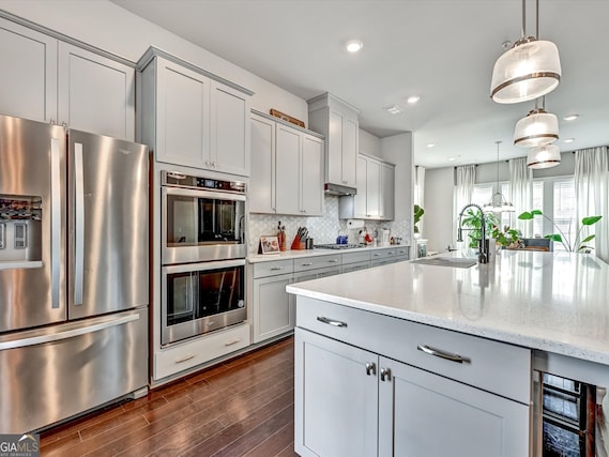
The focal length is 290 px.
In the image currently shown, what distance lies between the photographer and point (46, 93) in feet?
6.46

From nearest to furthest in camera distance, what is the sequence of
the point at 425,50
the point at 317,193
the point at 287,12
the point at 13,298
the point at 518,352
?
the point at 518,352 < the point at 13,298 < the point at 287,12 < the point at 425,50 < the point at 317,193

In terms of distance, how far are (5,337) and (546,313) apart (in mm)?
2488

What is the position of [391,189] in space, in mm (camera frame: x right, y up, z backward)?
(1635, 724, -5410)

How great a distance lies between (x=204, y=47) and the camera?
115 inches

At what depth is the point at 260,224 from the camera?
3.52 meters

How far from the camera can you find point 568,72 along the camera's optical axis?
10.3ft

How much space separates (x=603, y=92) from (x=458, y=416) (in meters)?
4.83

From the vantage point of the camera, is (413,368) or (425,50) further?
(425,50)

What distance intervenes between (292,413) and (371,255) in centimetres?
276

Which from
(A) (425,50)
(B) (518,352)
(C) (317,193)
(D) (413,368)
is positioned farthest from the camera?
(C) (317,193)

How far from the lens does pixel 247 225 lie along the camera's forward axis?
280 cm

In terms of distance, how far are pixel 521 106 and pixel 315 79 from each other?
3037 millimetres

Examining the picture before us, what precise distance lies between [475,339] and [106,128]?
267 cm

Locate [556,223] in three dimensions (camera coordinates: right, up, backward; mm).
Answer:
(5717, 122, -6421)

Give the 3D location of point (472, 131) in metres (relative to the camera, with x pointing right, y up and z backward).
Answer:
(3.00, 1.73, -5.08)

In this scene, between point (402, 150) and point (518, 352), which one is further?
point (402, 150)

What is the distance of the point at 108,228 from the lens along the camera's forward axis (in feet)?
6.40

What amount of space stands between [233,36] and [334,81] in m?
1.29

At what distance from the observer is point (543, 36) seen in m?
2.61

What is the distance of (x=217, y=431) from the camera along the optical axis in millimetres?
1743

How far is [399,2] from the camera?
2.24 m
